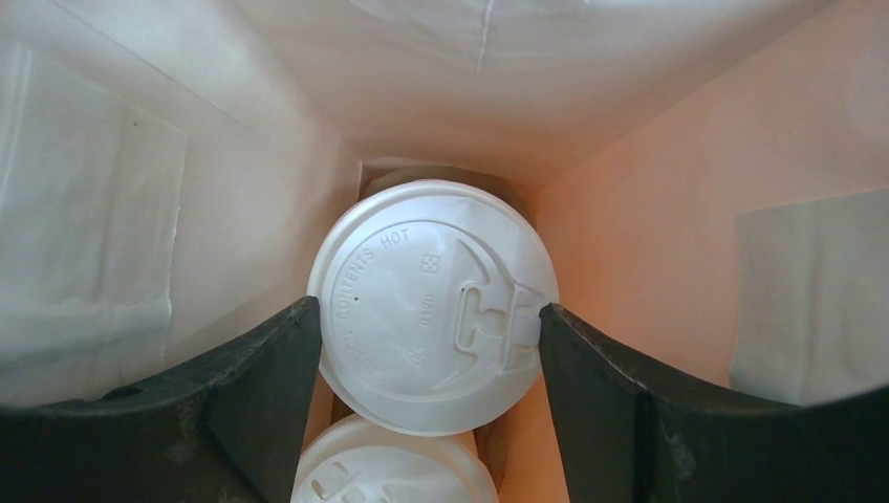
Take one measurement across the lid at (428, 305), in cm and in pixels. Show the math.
Physical size ≈ 8.4 cm
Edges: (398, 431), (459, 184)
Size in pixels = sqrt((459 - 398)^2 + (431 - 184)^2) = 254 px
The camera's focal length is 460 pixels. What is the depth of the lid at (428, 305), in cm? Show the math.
Depth = focal length * physical size / size in pixels = 460 * 8.4 / 254 = 15.2 cm
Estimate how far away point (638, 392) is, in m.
0.077
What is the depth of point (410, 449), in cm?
17.6
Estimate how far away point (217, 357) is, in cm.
9.5
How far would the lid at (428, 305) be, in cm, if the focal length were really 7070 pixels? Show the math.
Depth = focal length * physical size / size in pixels = 7070 * 8.4 / 254 = 233.8 cm
